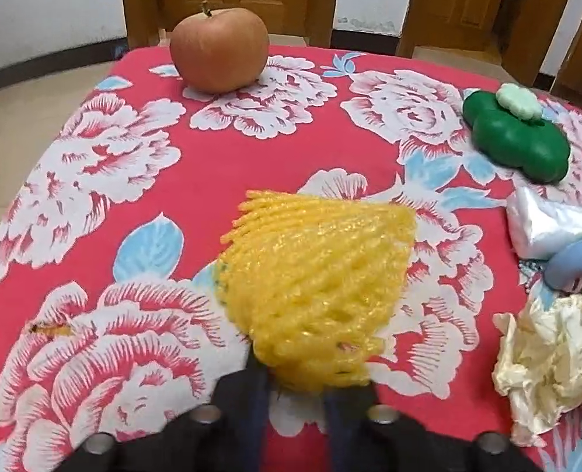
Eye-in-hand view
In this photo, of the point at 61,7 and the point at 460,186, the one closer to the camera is the point at 460,186.
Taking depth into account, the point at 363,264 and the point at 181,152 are 14 centimeters apart.
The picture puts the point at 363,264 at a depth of 11 centimeters.
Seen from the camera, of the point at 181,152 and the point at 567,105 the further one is the point at 567,105.
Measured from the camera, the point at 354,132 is 22 centimeters away.
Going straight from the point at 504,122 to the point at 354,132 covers 11 centimeters.
